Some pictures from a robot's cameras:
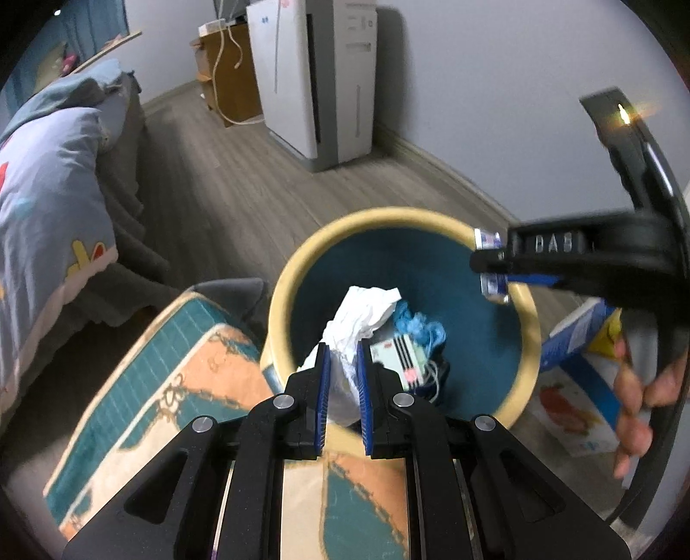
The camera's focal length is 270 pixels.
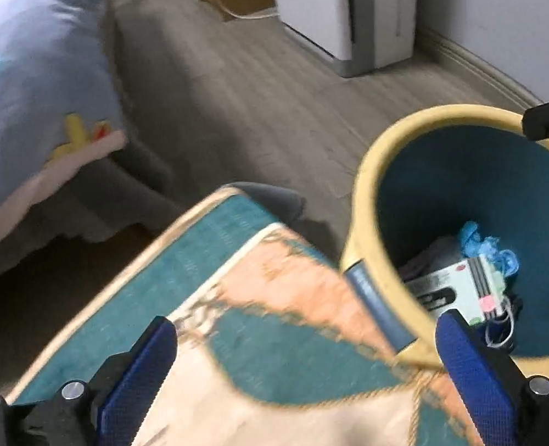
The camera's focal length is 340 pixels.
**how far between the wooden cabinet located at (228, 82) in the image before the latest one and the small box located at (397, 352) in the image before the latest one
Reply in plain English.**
approx 120.6 cm

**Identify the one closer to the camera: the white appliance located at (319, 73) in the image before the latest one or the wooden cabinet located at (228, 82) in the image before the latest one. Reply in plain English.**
The white appliance sits closer.

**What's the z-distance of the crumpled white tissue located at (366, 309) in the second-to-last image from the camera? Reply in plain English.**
Estimated at 15.4 cm.

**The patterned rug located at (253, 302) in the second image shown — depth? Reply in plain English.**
24.4 cm.

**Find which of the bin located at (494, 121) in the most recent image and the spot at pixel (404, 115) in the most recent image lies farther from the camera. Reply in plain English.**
I think the spot at pixel (404, 115) in the most recent image.

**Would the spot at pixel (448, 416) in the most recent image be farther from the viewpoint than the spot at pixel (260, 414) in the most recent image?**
no

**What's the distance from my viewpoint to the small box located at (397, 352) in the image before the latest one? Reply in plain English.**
The camera is 32.7 cm from the small box located at (397, 352) in the image before the latest one.

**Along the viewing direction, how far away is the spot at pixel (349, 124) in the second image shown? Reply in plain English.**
Depth: 67.0 cm.

